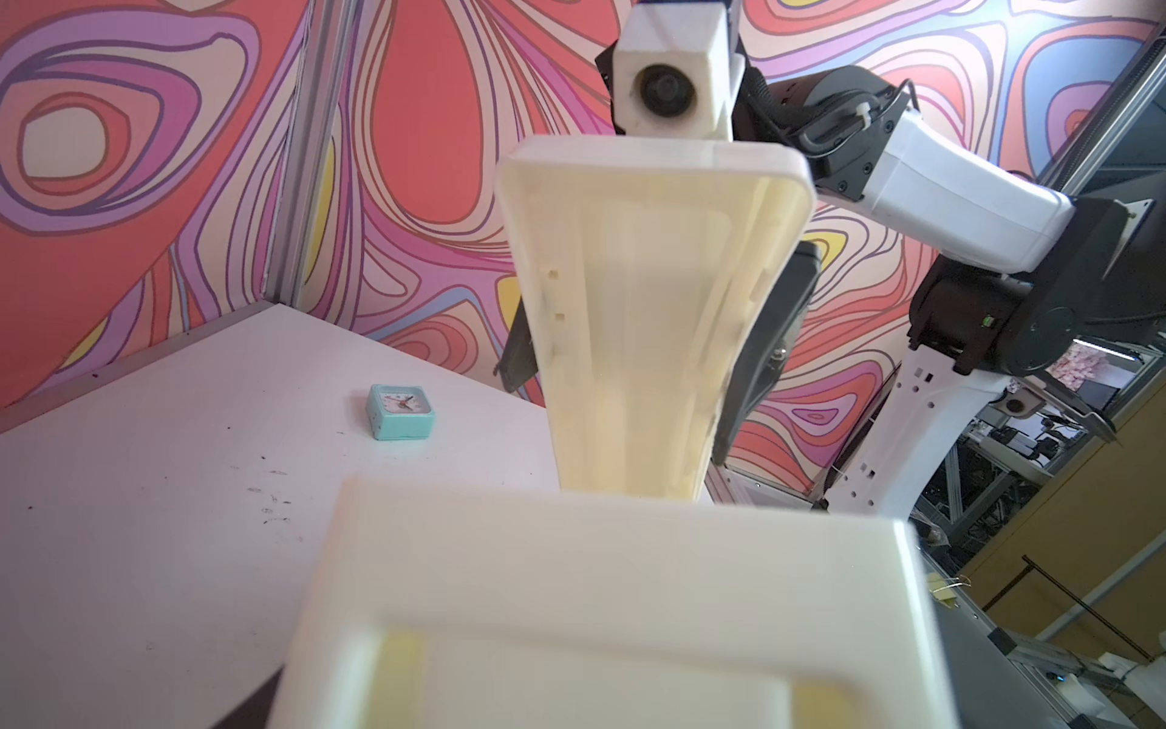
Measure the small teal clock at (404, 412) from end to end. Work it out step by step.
Actual size ≈ 7.1 cm
Endpoints: (367, 412), (433, 412)
Size in pixels = 433 - 367 = 66 px
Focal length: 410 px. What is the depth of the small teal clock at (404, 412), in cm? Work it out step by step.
Depth = focal length * actual size / size in pixels = 410 * 7.1 / 66 = 44.1 cm
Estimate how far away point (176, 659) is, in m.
0.232
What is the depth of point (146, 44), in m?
0.335
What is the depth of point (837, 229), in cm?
62.8
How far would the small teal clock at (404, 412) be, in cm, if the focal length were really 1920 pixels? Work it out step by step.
Depth = focal length * actual size / size in pixels = 1920 * 7.1 / 66 = 206.5 cm
